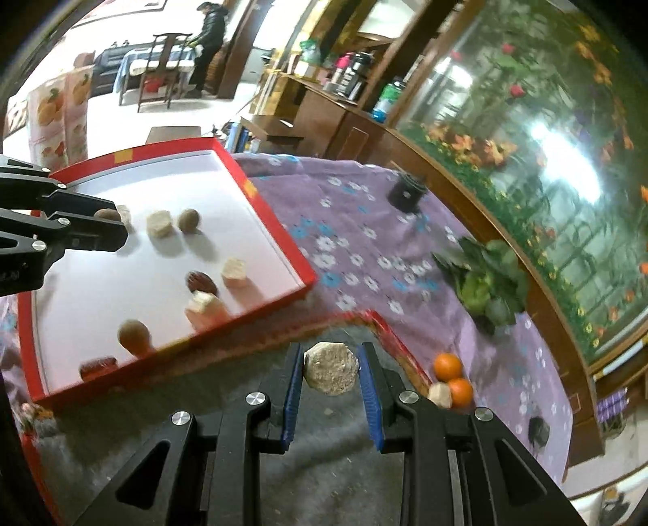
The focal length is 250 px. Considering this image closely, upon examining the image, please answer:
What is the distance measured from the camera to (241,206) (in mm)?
262

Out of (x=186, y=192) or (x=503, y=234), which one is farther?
(x=503, y=234)

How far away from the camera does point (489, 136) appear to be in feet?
2.868

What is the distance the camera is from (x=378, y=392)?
81 mm

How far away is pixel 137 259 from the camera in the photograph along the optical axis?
0.563 feet

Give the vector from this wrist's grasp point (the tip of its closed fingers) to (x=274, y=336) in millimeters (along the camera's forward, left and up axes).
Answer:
(67, 43, -3)

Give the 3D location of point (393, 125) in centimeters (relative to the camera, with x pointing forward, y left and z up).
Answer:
(117.6, -38.1, 93.2)

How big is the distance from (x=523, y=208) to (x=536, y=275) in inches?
13.12

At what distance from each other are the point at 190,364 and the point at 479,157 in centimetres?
136.7

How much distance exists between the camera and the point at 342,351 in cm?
11.4

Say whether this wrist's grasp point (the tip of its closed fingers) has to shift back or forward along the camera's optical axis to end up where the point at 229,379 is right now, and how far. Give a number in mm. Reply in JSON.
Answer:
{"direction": "forward", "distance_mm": 31}

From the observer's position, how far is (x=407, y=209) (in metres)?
0.449

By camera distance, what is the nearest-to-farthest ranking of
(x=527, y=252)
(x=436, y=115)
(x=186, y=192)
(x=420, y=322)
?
(x=186, y=192) < (x=420, y=322) < (x=527, y=252) < (x=436, y=115)

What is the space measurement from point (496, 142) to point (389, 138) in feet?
1.954

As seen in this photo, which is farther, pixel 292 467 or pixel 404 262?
pixel 404 262

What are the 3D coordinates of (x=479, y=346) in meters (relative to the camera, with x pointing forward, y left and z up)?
(0.294, -0.213, -0.082)

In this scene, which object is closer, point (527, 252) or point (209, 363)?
point (209, 363)

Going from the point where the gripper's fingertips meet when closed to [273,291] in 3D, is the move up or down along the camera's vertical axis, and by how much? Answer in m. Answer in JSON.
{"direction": "up", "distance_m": 0.033}

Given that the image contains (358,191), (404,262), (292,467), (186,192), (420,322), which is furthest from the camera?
(358,191)

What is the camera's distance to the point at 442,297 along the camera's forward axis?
339mm

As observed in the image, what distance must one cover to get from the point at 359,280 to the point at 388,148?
1.265 m

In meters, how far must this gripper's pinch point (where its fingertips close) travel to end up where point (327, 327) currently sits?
0.090

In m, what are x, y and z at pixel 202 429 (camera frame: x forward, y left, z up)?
(0.064, 0.040, -0.046)

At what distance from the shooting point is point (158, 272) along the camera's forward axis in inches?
6.95

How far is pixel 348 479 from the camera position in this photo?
5.84 inches

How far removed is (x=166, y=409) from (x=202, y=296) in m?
0.085

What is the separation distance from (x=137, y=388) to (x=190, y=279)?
0.095m
